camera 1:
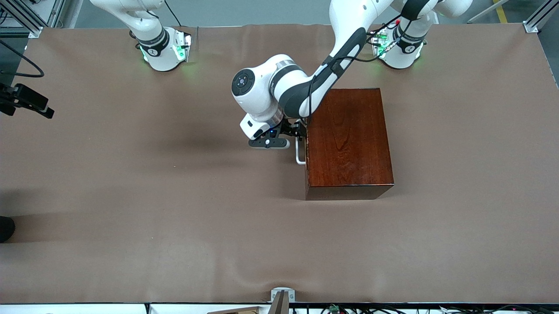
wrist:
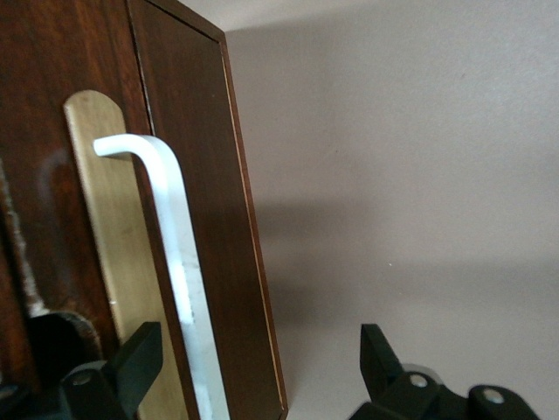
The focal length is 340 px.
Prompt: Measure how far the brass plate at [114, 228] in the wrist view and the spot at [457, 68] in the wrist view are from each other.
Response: 23.5 centimetres

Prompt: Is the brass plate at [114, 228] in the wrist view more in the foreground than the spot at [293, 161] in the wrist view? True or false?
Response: true

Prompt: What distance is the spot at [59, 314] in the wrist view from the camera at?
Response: 12.3 centimetres

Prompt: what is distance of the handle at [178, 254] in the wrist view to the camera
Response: 13.8 centimetres

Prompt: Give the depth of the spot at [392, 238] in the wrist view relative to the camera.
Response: 26.4 centimetres

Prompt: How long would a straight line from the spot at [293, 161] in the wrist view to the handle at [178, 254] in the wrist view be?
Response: 16.1 centimetres

